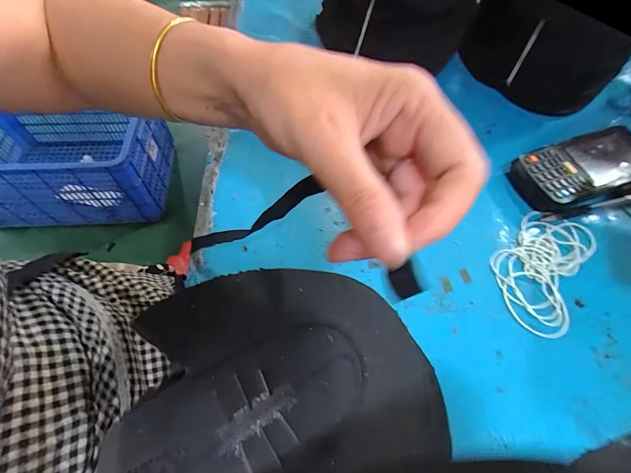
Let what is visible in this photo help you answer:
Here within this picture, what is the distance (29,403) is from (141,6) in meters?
0.285

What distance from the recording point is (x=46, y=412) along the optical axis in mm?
238

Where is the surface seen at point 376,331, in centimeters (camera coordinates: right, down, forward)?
(4.2, 6.6, 22.8)

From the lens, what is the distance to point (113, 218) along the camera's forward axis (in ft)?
3.554

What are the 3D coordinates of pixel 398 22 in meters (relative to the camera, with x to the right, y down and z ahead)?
(0.098, -0.253, 0.387)

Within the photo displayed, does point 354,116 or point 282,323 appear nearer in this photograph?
point 354,116

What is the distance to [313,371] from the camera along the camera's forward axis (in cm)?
21.3

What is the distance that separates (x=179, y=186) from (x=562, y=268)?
130.3 cm

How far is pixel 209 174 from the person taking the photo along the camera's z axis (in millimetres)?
342

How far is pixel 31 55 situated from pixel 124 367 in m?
0.266

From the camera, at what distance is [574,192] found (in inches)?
12.15

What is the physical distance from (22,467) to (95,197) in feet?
3.141

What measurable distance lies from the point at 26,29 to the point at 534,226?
43.8 centimetres

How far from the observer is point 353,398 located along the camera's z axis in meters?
0.208

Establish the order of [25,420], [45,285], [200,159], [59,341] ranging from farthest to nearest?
[200,159] → [45,285] → [59,341] → [25,420]

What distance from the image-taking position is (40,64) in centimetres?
22.6

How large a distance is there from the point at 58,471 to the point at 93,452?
0.89 inches

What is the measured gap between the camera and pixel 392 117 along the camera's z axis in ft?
0.430

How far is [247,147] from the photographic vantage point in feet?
1.183

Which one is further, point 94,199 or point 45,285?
point 94,199

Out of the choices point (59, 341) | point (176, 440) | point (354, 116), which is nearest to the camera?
point (354, 116)

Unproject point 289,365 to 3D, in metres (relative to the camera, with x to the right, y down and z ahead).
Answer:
(-0.017, 0.084, 0.212)

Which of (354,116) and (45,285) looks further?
(45,285)
